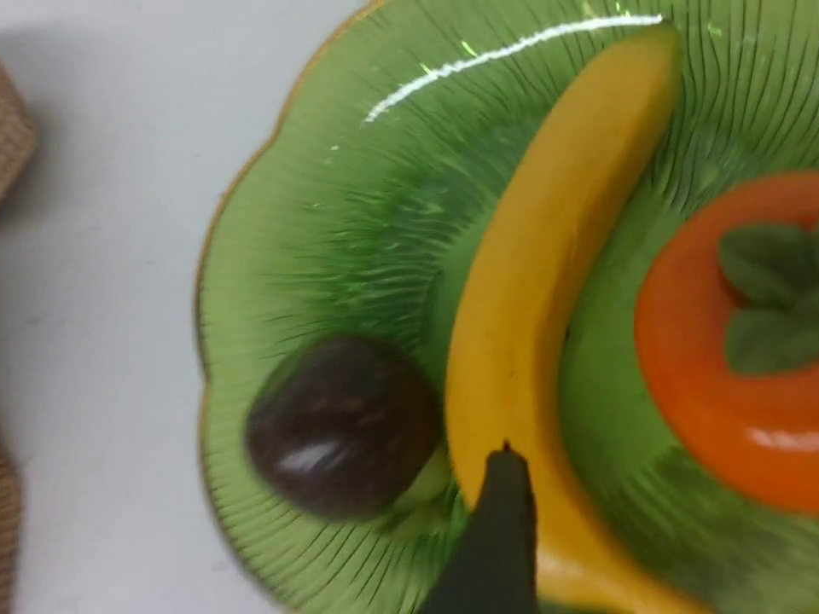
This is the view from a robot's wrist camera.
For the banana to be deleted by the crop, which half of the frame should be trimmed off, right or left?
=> right
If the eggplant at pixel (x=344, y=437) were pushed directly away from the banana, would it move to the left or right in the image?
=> left
